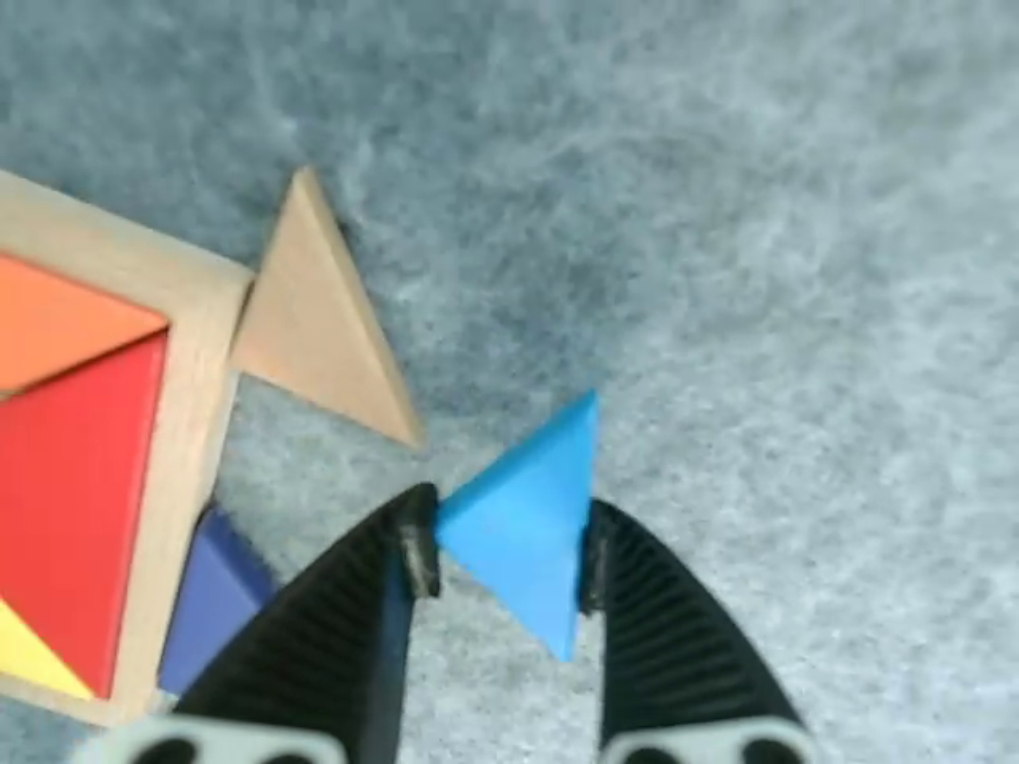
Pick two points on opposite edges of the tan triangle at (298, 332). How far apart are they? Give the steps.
Real span ≈ 2.4 cm
Opposite edges: (235, 360), (368, 303)
Apparent span = √((368 − 235)² + (360 − 303)²) = 145 px
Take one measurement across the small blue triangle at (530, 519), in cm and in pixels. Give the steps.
Real span ≈ 2.3 cm
Opposite edges: (440, 510), (585, 526)
Apparent span = √((585 − 440)² + (526 − 510)²) = 146 px
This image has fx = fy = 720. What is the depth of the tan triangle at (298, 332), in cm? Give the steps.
Distance = focal length × real span / apparent span = 720 × 2.4 / 145 = 11.9 cm
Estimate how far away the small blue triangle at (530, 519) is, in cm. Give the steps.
Distance = focal length × real span / apparent span = 720 × 2.3 / 146 = 11.3 cm
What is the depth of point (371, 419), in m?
0.121
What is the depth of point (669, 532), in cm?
14.0
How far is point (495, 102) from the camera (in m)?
0.106
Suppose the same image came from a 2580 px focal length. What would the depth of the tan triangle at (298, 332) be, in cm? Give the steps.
Distance = focal length × real span / apparent span = 2580 × 2.4 / 145 = 42.7 cm
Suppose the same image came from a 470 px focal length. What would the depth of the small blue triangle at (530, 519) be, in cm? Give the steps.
Distance = focal length × real span / apparent span = 470 × 2.3 / 146 = 7.4 cm
